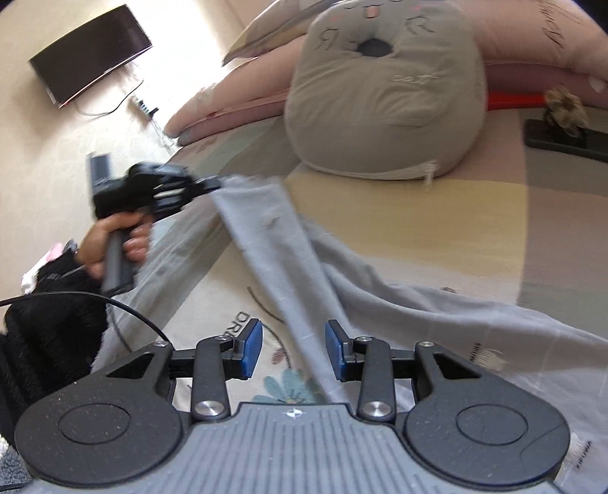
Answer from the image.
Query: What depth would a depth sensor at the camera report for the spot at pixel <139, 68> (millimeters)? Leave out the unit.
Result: 1296
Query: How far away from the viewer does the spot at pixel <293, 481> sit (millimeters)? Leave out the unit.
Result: 38
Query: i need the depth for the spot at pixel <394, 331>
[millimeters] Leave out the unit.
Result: 204
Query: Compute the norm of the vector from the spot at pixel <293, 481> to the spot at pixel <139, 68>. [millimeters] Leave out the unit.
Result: 2058
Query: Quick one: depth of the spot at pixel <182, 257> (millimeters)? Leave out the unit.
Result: 424
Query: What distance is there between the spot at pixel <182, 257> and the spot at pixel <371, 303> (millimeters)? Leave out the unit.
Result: 314
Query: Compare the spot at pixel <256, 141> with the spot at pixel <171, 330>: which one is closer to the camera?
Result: spot at pixel <171, 330>
